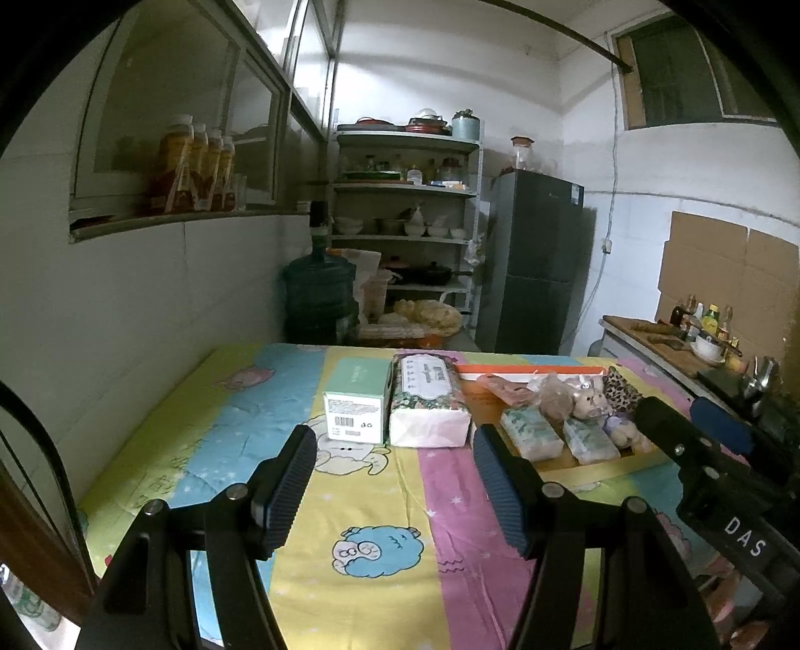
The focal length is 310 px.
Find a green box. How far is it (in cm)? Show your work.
Location: (356, 389)
Endpoints: (323, 395), (388, 402)
Apparent size = sqrt((388 - 323)^2 + (402 - 395)^2) = 65 px
True size ≈ 6.9 cm
Depth = focal length * true size / apparent size = 310 * 6.9 / 65 = 32.9 cm
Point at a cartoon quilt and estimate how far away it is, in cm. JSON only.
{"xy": [395, 554], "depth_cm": 21.0}
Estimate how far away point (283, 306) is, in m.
1.07
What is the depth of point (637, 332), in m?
1.01
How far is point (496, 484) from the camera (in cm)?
9.1
